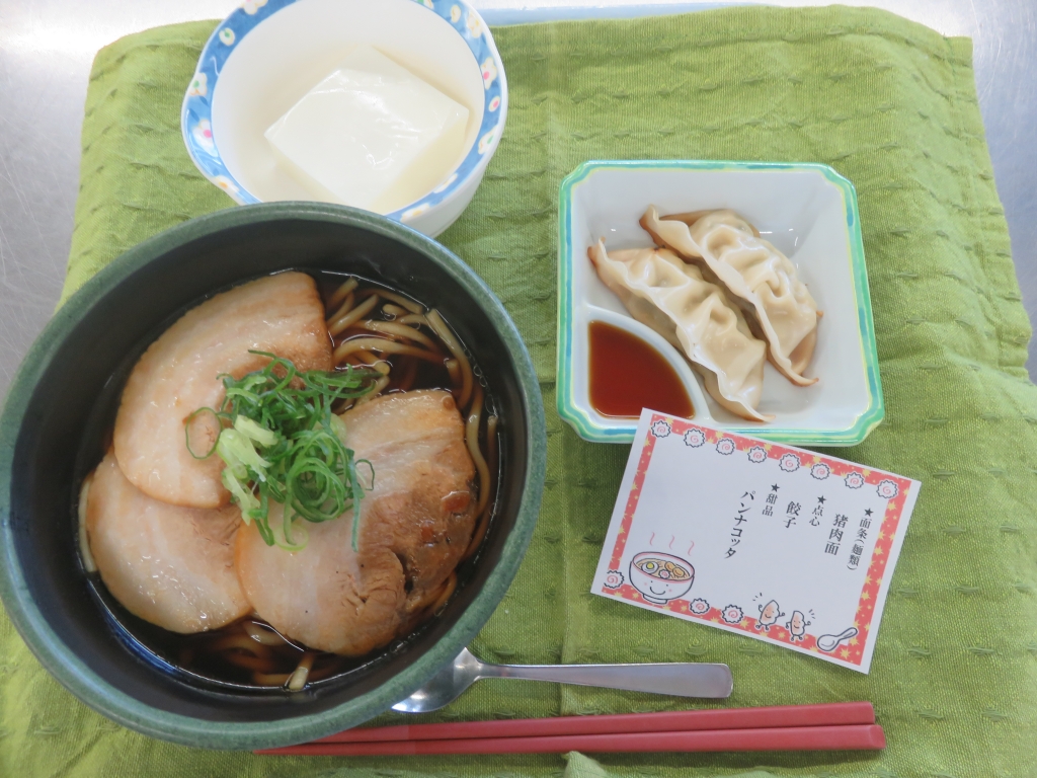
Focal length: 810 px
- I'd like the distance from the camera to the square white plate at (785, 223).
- roughly 359 millimeters
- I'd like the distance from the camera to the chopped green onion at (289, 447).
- roughly 226 millimeters
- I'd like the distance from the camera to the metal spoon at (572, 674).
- roughly 293 millimeters
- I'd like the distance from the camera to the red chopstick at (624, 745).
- roughly 287 millimeters
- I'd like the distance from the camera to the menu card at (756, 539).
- roughly 307 millimeters
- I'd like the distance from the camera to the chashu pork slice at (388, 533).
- roughly 235 millimeters
